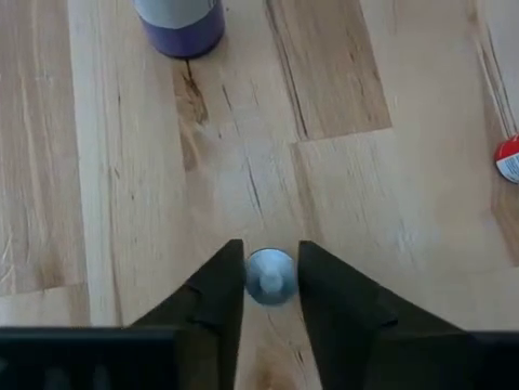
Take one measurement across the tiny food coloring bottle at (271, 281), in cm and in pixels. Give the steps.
Actual size ≈ 1.7 cm
Edges: (271, 248), (271, 306)
Apparent size = 306 − 248 = 58 px
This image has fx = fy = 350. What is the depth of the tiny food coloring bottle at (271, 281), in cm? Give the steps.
Depth = focal length × actual size / apparent size = 350 × 1.7 / 58 = 10.3 cm
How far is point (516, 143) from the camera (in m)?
0.129
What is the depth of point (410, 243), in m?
0.138
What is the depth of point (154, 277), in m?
0.139
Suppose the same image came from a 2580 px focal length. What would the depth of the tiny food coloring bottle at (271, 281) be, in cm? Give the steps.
Depth = focal length × actual size / apparent size = 2580 × 1.7 / 58 = 75.6 cm
